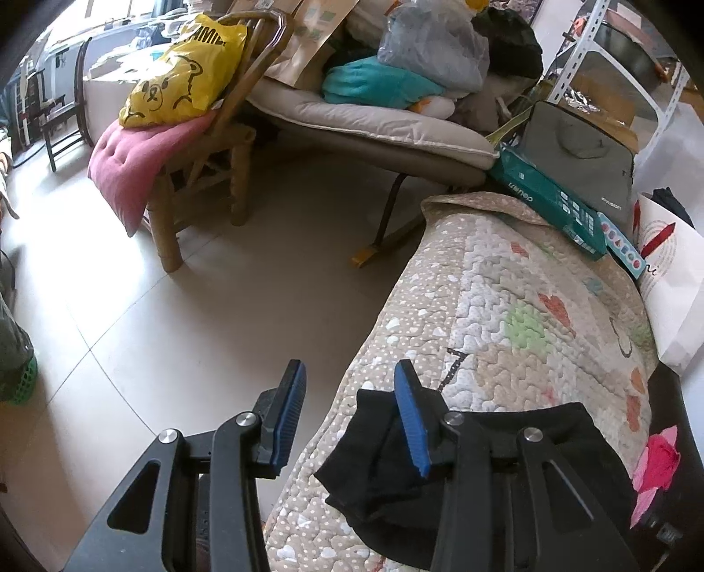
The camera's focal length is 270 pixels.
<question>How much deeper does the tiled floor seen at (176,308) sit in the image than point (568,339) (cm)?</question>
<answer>23.1 centimetres</answer>
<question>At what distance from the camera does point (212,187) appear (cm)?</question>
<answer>65.4 centimetres</answer>
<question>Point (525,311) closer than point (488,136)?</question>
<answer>yep</answer>
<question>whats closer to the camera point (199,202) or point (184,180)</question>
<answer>point (184,180)</answer>
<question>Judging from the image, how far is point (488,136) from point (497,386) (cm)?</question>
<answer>64.6 centimetres</answer>
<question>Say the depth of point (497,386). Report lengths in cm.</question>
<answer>24.2 centimetres</answer>
